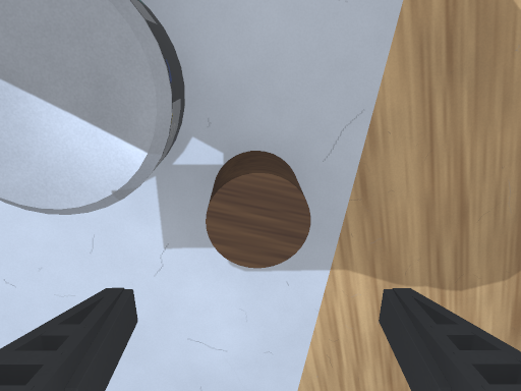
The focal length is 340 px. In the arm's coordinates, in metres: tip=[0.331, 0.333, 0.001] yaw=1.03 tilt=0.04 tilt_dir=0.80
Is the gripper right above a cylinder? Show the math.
Cylinder: at (257, 211)
Going straight down, the gripper lands at: (254, 225)
Gap right in the picture ≈ 0.001 m
Gap up in the picture ≈ 0.005 m
Picture right, in the arm's axes = (cos(yaw), sin(yaw)) = (cos(1.03), sin(1.03)) = (0.515, 0.857)
Picture up, in the arm's axes = (-sin(yaw), cos(yaw)) = (-0.857, 0.515)
Move = gap right * picture right + gap up * picture up = 0.001 * (0.515, 0.857) + 0.005 * (-0.857, 0.515) = (-0.004, 0.003) m
Goal = tip + move = (0.331, 0.333) + (-0.004, 0.003) = (0.327, 0.336) m
Distance to move = sqrt((-0.004)^2 + 0.003^2) = 0.005 m
Lined up (within 0.02 m)? 0.005 < 0.02, so yes
